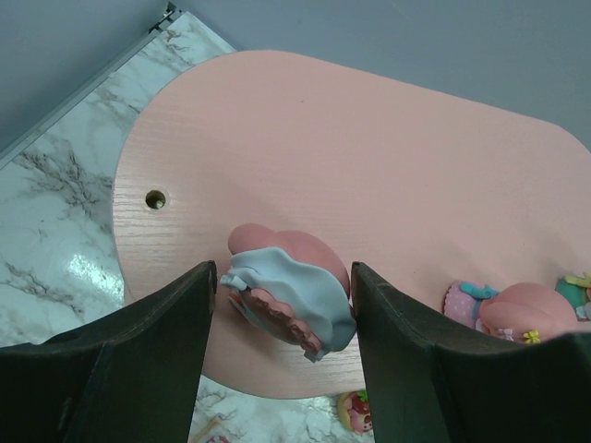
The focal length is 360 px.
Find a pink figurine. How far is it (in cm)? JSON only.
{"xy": [286, 279], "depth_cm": 11.1}
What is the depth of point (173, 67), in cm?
57.5
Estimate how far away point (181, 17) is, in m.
0.607
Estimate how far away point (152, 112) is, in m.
0.160
